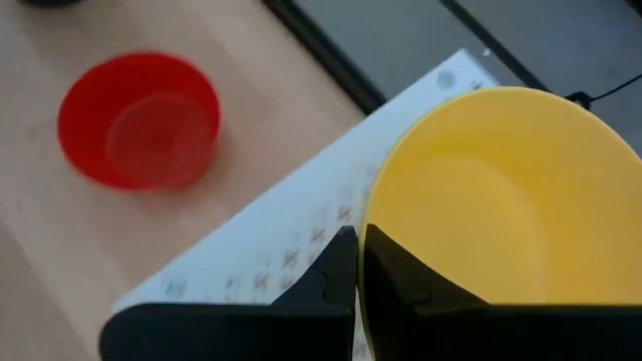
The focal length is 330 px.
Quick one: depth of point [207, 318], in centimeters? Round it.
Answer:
About 3 cm.
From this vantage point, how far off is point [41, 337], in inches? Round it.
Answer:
About 9 in.
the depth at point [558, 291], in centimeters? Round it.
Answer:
About 13 cm.
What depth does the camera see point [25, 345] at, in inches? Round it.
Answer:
About 9 in.
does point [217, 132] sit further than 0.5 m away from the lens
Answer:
No.
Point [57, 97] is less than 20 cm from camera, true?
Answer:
No.
